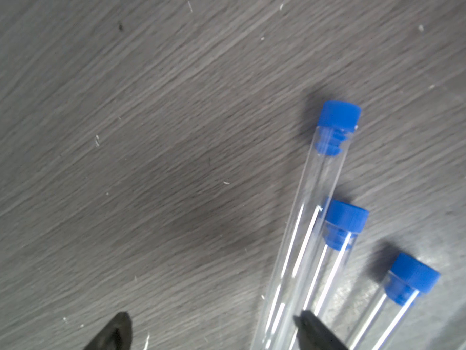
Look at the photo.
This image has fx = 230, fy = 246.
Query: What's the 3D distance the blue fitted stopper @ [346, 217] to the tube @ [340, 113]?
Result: Roughly 42 millimeters.
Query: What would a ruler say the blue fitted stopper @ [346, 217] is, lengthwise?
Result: Around 21 millimeters long.
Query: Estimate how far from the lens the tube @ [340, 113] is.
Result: I'd estimate 97 millimeters.
